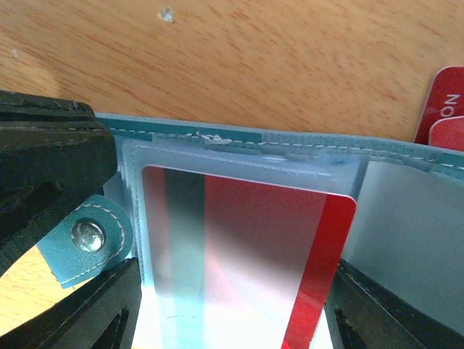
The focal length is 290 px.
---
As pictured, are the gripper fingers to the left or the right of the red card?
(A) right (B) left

(B) left

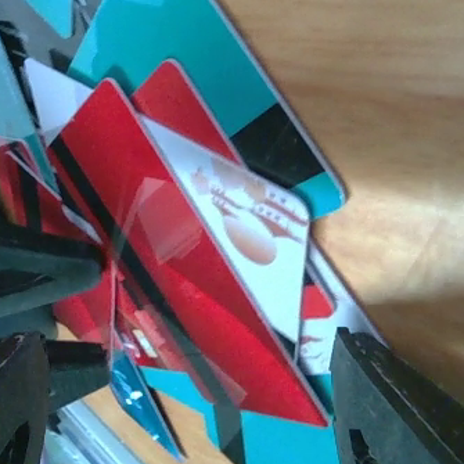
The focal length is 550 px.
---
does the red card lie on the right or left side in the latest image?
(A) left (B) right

(A) left

